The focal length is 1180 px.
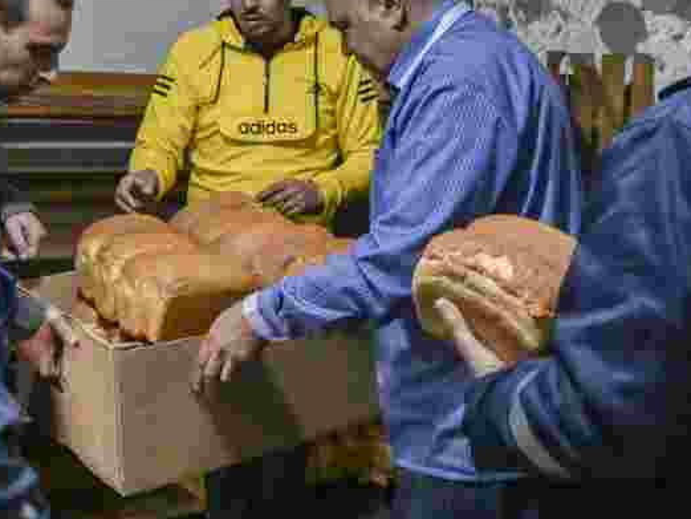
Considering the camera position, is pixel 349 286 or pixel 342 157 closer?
pixel 349 286

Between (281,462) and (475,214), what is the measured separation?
46.8 inches

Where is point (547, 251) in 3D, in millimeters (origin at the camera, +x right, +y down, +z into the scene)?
(283, -12, 1685)

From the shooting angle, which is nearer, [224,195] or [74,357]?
[74,357]

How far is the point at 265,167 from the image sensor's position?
3.44m

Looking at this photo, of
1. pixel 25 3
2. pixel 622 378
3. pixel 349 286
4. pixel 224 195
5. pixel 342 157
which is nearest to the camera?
pixel 622 378

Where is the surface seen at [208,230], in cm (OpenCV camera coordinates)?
(-31, -7, 265)

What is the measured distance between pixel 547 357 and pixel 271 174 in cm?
202

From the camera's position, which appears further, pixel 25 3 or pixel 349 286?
pixel 25 3

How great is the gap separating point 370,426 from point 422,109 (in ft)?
6.78

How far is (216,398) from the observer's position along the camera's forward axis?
83.2 inches

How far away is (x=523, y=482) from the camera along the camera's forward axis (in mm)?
2057

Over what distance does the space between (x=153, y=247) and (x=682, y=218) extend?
138cm

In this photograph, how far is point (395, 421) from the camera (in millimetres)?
2093

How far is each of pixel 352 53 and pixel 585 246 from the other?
1.04 m

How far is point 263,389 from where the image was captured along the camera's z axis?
2178 mm

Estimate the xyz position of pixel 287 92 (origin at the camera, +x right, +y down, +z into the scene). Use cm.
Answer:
(-17, -49, 345)

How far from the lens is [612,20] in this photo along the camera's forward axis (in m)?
4.02

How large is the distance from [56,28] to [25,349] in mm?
718

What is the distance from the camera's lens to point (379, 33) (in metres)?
2.15

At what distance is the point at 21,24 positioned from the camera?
2.44 metres

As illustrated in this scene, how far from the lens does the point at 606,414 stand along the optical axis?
1.27m

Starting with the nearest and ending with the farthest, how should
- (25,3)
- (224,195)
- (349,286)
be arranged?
(349,286), (25,3), (224,195)
